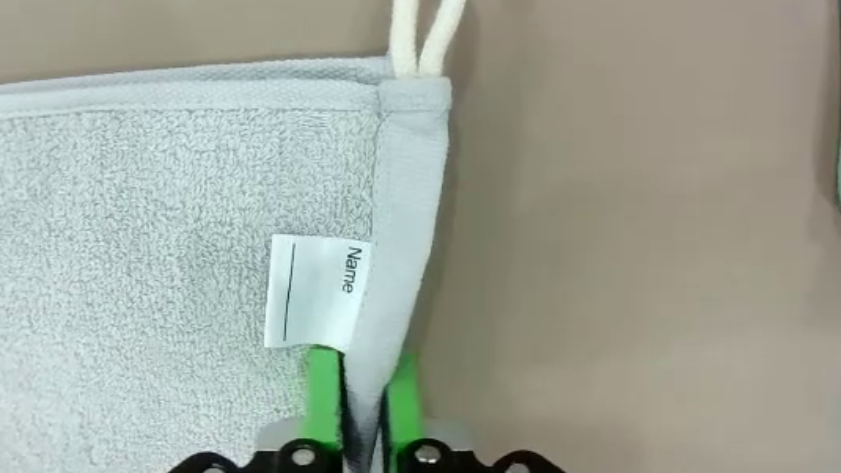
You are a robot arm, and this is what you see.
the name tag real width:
2.5cm
